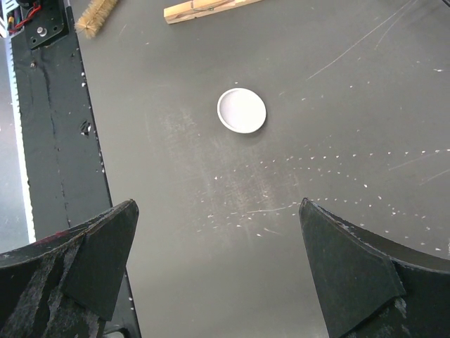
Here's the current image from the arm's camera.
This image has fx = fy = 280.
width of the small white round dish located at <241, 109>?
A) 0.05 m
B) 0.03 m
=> A) 0.05 m
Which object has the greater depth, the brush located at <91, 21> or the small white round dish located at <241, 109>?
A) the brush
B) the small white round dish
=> A) the brush
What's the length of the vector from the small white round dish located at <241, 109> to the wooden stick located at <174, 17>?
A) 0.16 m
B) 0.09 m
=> A) 0.16 m
